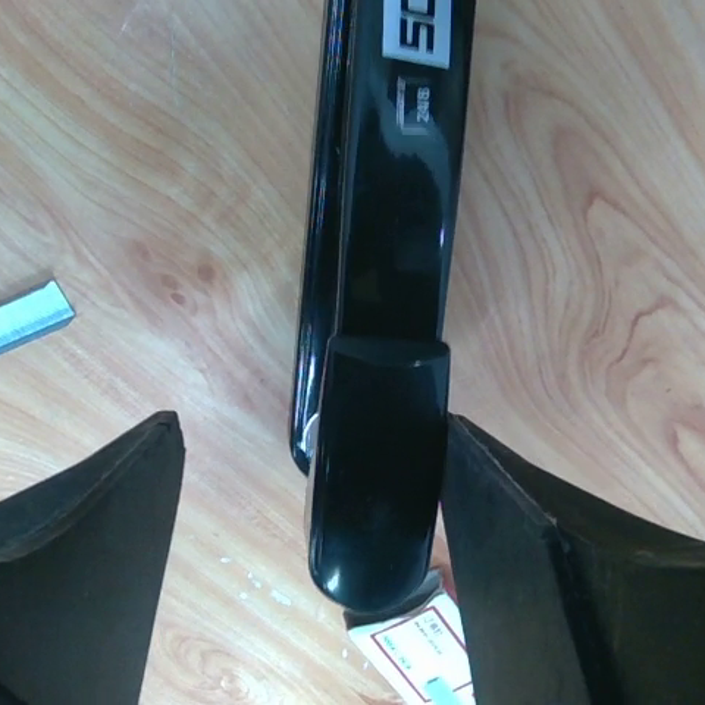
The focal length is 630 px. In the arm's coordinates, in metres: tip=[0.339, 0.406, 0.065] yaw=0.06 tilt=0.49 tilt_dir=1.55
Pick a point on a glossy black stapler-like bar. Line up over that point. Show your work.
Glossy black stapler-like bar: at (384, 294)
Where the gripper would land: (284, 352)
Error right in the image ≈ 0.022 m
Error up in the image ≈ 0.034 m
Image right, in the arm's axes = (cos(yaw), sin(yaw)) = (cos(0.06), sin(0.06)) = (0.998, 0.060)
Image up, in the arm's axes = (-sin(yaw), cos(yaw)) = (-0.060, 0.998)
Move = error right * image right + error up * image up = 0.022 * (0.998, 0.060) + 0.034 * (-0.060, 0.998) = (0.020, 0.035) m
New position = tip + move = (0.339, 0.406) + (0.020, 0.035) = (0.359, 0.441) m
Distance to move = sqrt(0.020^2 + 0.035^2) = 0.040 m
Lined up before moving (within 0.02 m)? 0.040 >= 0.02, so no
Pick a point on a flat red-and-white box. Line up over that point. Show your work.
Flat red-and-white box: at (423, 646)
Where the gripper would land: (284, 352)
Error right in the image ≈ 0.047 m
Error up in the image ≈ -0.113 m
Image right, in the arm's axes = (cos(yaw), sin(yaw)) = (cos(0.06), sin(0.06)) = (0.998, 0.060)
Image up, in the arm's axes = (-sin(yaw), cos(yaw)) = (-0.060, 0.998)
Move = error right * image right + error up * image up = 0.047 * (0.998, 0.060) + (-0.113) * (-0.060, 0.998) = (0.054, -0.110) m
New position = tip + move = (0.339, 0.406) + (0.054, -0.110) = (0.393, 0.296) m
Distance to move = sqrt(0.054^2 + (-0.110)^2) = 0.123 m
Lined up before moving (within 0.02 m)? 0.123 >= 0.02, so no
